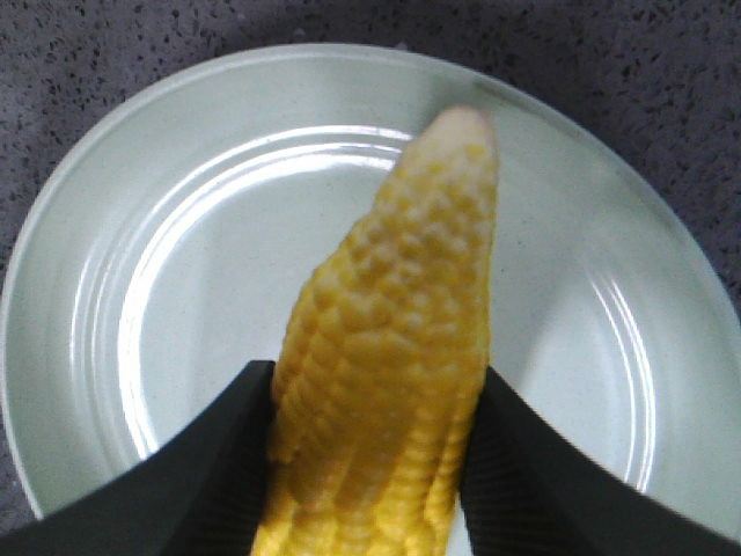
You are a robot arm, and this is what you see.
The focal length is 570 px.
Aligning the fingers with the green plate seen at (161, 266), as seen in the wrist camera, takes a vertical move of 0.008 metres up.
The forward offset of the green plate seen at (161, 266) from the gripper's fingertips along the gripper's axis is 0.059 metres.
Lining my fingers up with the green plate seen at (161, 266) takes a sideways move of 0.062 metres to the left.
